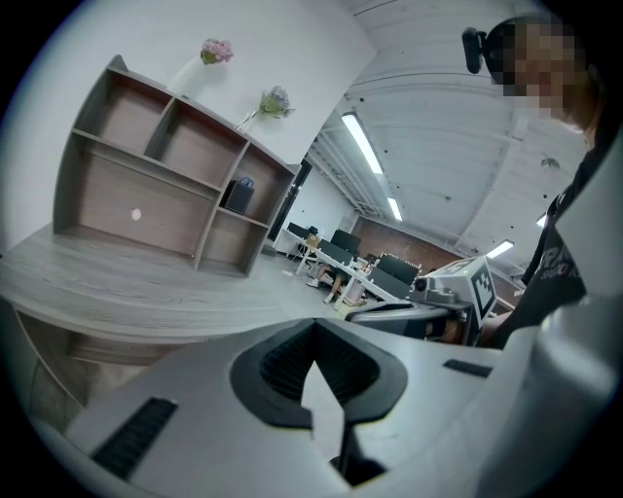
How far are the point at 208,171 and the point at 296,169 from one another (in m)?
0.376

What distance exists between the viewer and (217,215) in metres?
0.568

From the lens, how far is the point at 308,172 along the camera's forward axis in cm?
362.0

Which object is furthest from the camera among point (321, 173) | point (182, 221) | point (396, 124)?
point (321, 173)

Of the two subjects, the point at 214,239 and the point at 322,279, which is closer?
the point at 214,239

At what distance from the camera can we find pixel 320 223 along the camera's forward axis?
178.51 inches

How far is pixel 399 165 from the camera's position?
7.444ft

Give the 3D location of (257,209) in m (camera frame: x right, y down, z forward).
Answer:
(-0.273, -0.198, 0.686)

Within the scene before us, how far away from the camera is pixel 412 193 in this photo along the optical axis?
2824 mm

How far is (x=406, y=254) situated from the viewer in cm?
444.0

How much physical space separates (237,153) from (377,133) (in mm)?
2352

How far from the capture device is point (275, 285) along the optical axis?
2194mm

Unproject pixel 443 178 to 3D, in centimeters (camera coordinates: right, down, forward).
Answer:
(223.1, -122.1, 188.0)

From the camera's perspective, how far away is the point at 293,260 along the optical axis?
4.052 meters

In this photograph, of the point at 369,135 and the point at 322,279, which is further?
the point at 322,279

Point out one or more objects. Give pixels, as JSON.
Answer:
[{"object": "desk", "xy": [128, 283]}]

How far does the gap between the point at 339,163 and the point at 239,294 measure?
3507mm

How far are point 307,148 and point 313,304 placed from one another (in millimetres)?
2019
